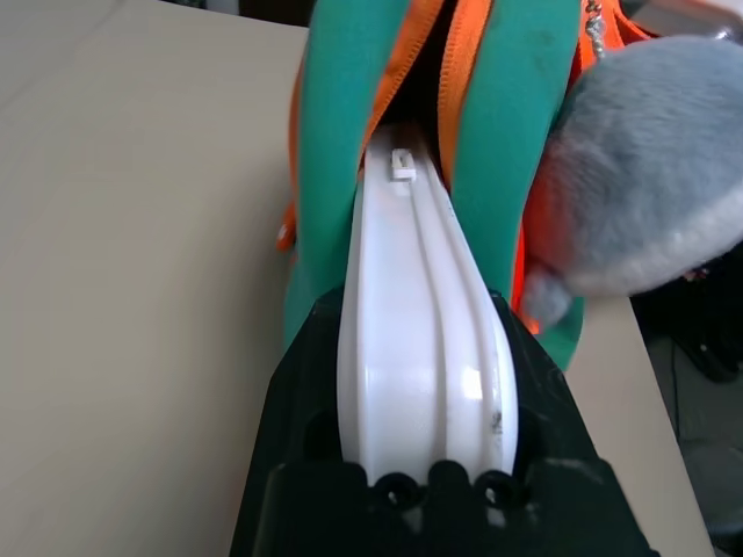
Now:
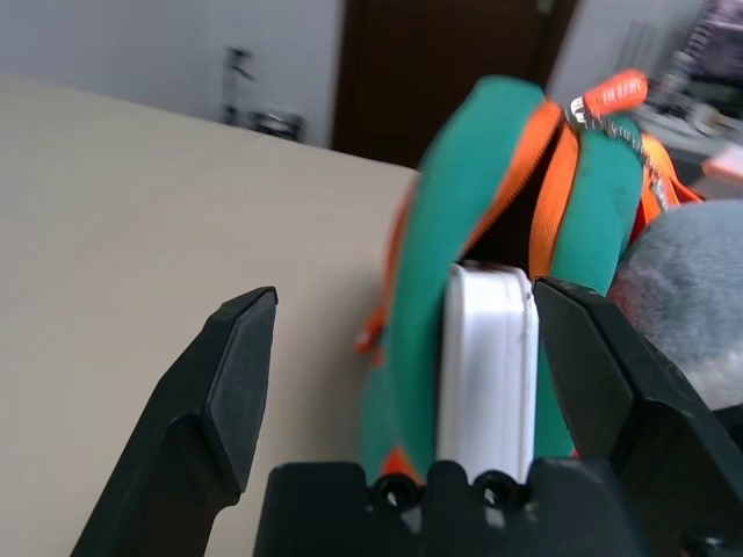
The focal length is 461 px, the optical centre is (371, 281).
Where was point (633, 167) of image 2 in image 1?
[567, 3]
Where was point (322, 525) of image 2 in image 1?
on the gripper
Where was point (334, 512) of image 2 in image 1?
on the gripper
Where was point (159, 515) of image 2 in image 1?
on the gripper
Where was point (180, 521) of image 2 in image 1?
on the gripper
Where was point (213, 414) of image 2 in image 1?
on the gripper
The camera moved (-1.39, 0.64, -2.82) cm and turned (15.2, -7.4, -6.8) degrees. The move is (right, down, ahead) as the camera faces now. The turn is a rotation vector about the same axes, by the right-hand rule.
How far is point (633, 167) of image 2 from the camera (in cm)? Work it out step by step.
Same point in image 1: (567, 3)
Lens distortion: small
Without the rotation = (567, 3) rotated by (-15.2, 7.4, 6.8) degrees = (639, 164)
Parallax in x = 639 - 633 = 6 px, too small to triangulate
Estimated depth ≈ 16.2 cm
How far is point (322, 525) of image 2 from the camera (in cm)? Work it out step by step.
Same point in image 1: it moves with the camera, so can't triangulate
Estimated depth ≈ 5.8 cm
